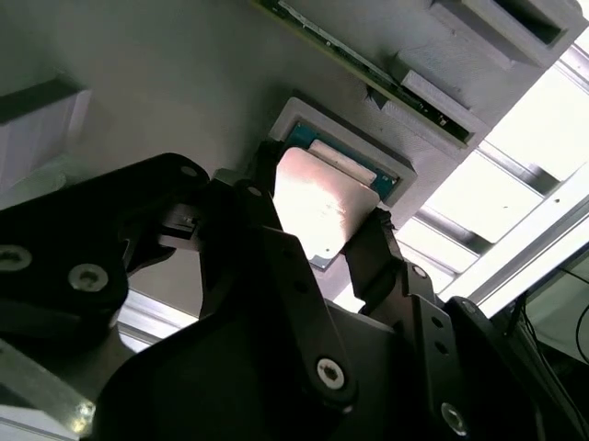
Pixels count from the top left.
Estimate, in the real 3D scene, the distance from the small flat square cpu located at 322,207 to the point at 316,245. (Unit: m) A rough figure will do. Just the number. 0.02
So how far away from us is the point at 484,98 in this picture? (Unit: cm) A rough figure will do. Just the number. 14
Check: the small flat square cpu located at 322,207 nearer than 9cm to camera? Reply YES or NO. NO.
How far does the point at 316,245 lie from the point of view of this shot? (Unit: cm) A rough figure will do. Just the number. 15
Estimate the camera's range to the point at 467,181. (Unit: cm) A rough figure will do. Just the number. 16
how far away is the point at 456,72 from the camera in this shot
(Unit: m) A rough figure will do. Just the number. 0.13
